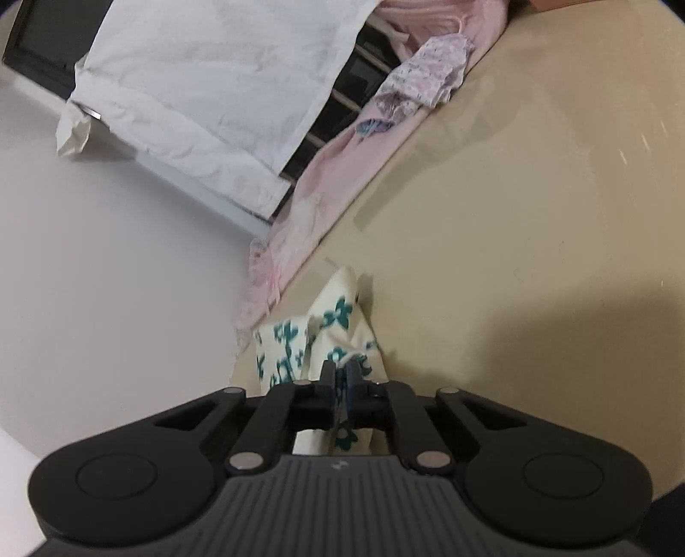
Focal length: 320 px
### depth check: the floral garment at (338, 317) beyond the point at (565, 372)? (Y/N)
Y

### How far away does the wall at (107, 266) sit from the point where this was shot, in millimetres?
Looks like 614 millimetres.

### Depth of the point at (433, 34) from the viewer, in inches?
About 19.7 inches from the camera.

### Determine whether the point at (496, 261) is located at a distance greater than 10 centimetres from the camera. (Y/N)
Y

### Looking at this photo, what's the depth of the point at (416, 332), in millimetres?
Depth: 204 millimetres.

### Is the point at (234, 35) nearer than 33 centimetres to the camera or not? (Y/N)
N

